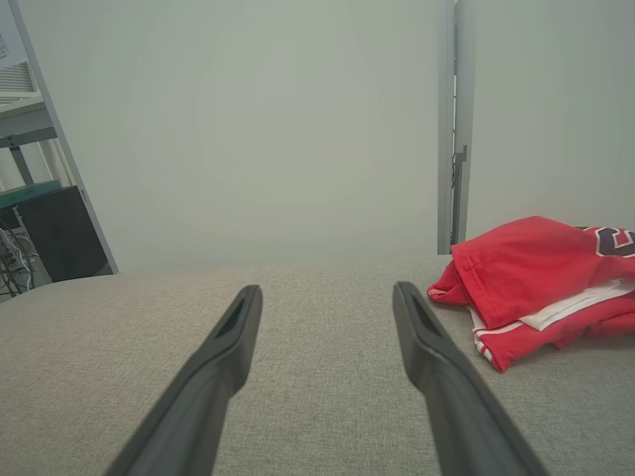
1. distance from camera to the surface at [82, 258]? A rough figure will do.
It's roughly 1550 millimetres from the lens.
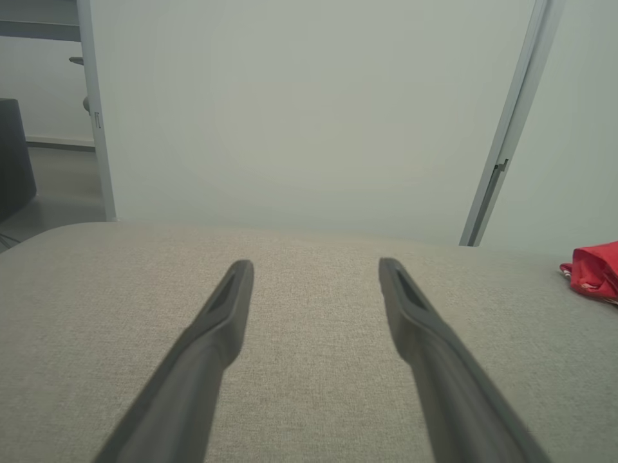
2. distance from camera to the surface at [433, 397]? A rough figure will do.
It's roughly 63 millimetres from the lens.
